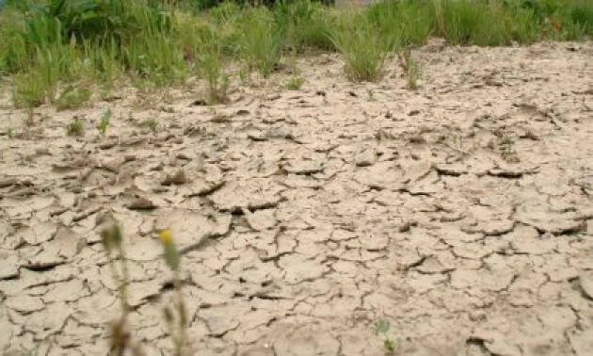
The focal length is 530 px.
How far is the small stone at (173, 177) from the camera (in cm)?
198.3
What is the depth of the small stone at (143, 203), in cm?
184.3
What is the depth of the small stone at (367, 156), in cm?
215.2
